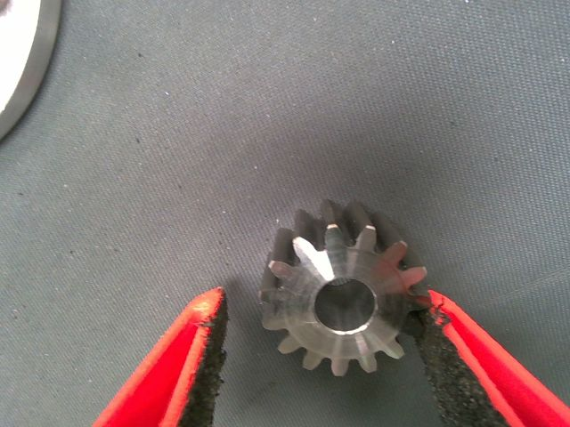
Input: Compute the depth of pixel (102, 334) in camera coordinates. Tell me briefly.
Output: Somewhere near 5 in.
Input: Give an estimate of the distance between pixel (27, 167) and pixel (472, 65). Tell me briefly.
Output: approx 5 in
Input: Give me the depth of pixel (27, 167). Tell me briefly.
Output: It's 4 in away.
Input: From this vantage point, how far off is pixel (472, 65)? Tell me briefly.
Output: Roughly 4 in.
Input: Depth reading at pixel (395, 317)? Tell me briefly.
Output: It's about 3 in away.
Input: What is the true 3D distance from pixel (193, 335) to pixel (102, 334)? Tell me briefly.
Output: That's roughly 2 in.
